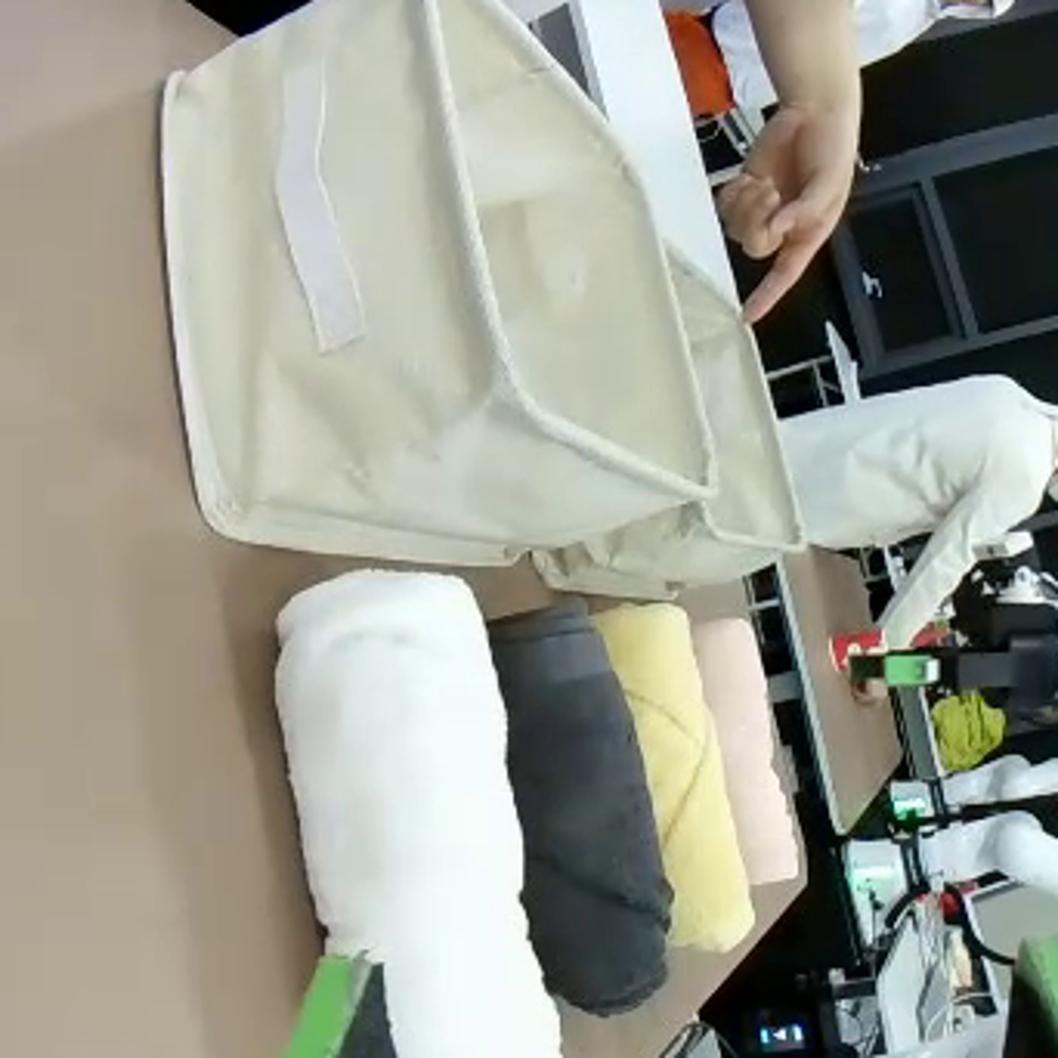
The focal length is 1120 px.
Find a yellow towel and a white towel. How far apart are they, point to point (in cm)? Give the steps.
Yellow towel: at (648, 638), depth ≈ 70.3 cm
White towel: at (394, 725), depth ≈ 38.7 cm
Gap across the image ≈ 8.8 cm
Depth gap = 70.3 - 38.7 = 31.6 cm
Distance = √(gap across the image² + depth gap²) = √(8.8² + 31.6²) = 32.8 cm
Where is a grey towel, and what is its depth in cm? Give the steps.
Position in the image: (595, 886)
Opposite edges: (538, 614), (620, 1011)
Apparent span = √((620 - 538)² + (1011 - 614)²) = 405 px
Physical span ≈ 20.3 cm
Distance = focal length × physical span / apparent span = 1120 × 20.3 / 405 = 56.1 cm
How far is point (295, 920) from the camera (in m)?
0.398
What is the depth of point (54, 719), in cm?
30.7
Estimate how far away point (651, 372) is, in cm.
63.4
